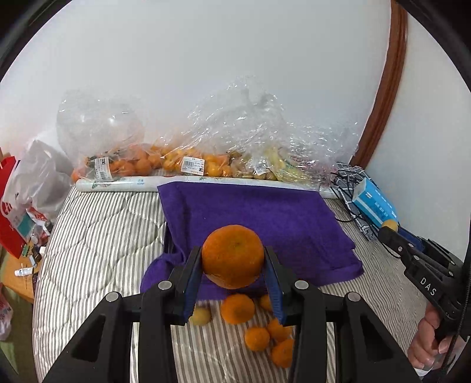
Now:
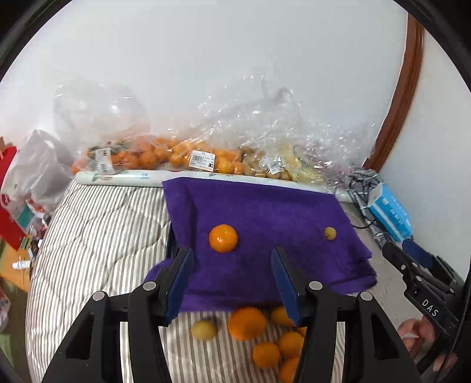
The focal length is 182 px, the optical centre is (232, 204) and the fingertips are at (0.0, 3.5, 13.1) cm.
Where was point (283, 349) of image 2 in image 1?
[273, 334]
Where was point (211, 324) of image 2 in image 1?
[206, 311]
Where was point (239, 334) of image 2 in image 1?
[231, 318]
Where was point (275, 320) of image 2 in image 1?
[264, 306]
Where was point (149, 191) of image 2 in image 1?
[146, 196]
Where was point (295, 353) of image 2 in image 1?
[284, 337]
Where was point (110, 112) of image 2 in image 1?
[108, 125]
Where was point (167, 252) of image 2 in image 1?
[164, 249]
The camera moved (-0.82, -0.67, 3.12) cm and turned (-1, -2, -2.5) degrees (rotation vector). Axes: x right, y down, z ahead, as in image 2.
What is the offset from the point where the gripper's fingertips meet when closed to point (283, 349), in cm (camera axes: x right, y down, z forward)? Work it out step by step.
In image 1: (273, 334)
Lens distortion: too large to triangulate
Estimated depth ≈ 15.6 cm
Right of the camera ≈ 6.0 cm
Down from the camera ≈ 17.1 cm
Offset = (right, down, depth) - fingertips = (6.0, 17.1, 15.6) - (0.0, 3.5, 13.1) = (6.0, 13.6, 2.5) cm
Between the fingers? no
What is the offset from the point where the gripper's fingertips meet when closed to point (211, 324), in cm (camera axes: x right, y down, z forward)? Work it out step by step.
In image 1: (206, 311)
Lens distortion: too large to triangulate
Estimated depth ≈ 17.3 cm
Right of the camera ≈ -2.3 cm
Down from the camera ≈ 13.7 cm
Offset = (right, down, depth) - fingertips = (-2.3, 13.7, 17.3) - (0.0, 3.5, 13.1) = (-2.3, 10.2, 4.2) cm
Between the fingers? no
